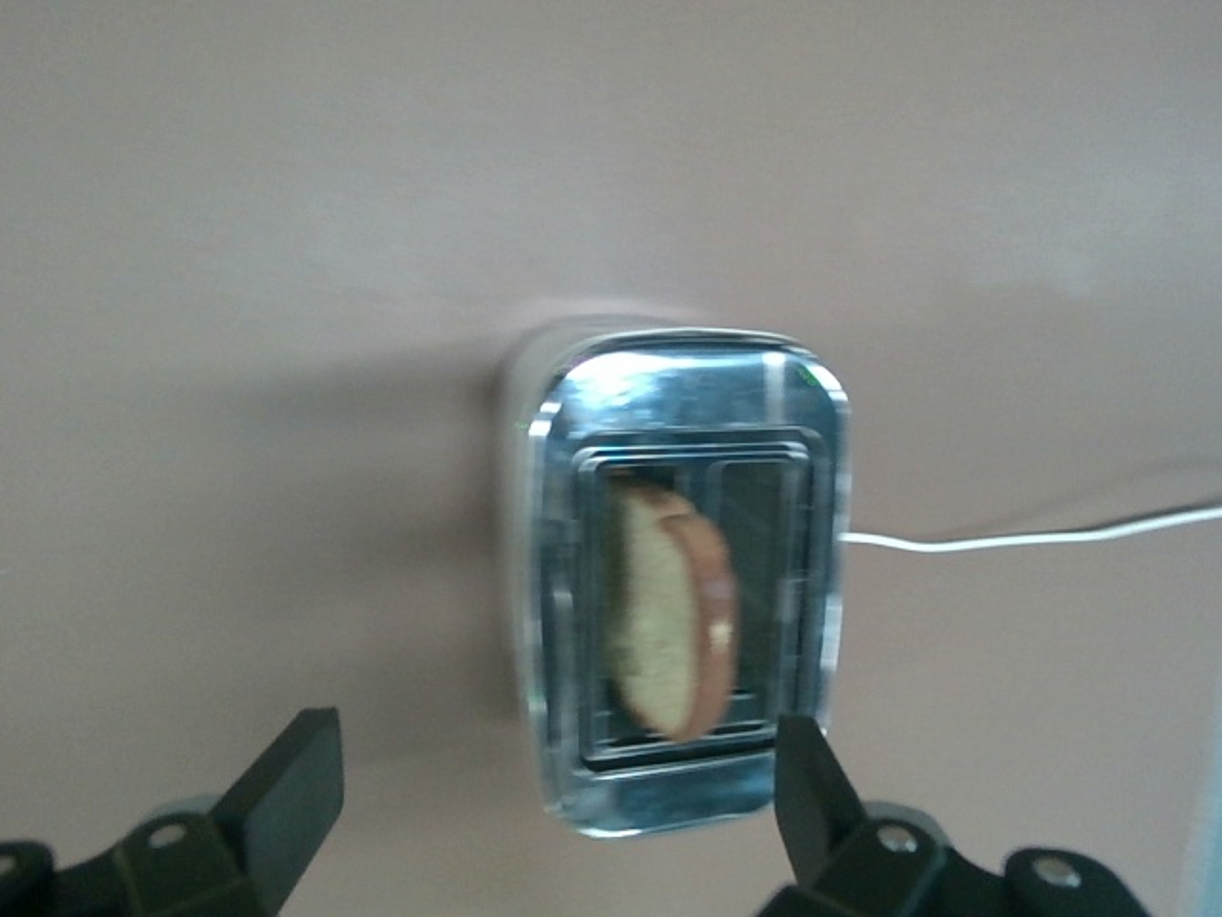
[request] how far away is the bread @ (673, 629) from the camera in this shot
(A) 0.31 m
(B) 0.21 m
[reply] A
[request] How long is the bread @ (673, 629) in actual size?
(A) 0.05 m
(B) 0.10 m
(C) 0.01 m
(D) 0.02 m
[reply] B
